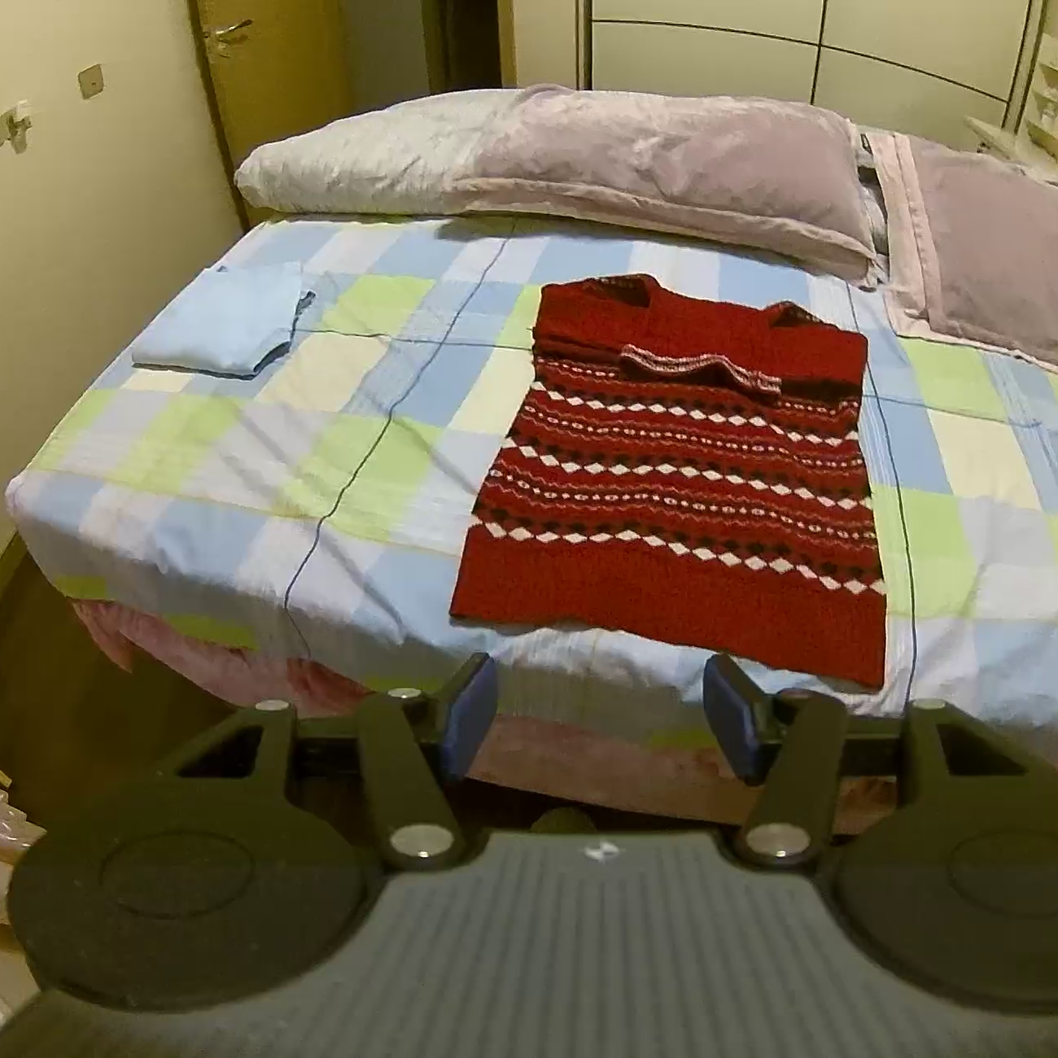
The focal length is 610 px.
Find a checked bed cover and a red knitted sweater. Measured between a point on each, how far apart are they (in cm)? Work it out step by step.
Checked bed cover: pixel (288, 456), depth ≈ 61.7 cm
Red knitted sweater: pixel (679, 489), depth ≈ 59.0 cm
Difference across the image ≈ 43.1 cm
Depth difference = 61.7 - 59.0 = 2.7 cm
Total distance = sqrt(difference across the image^2 + depth difference^2) = sqrt(43.1^2 + 2.7^2) = 43.2 cm
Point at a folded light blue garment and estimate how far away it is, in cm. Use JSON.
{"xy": [223, 326], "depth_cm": 72.9}
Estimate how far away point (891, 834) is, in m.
0.058
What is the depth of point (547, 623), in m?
0.505
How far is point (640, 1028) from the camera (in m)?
0.037
